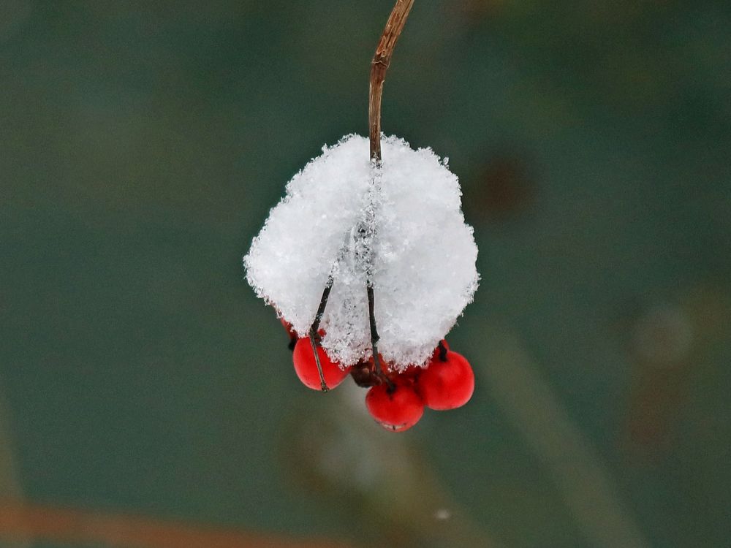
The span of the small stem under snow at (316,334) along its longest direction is 15 mm.
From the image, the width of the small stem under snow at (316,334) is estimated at 1 mm.
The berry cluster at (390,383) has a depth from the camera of 123 mm.
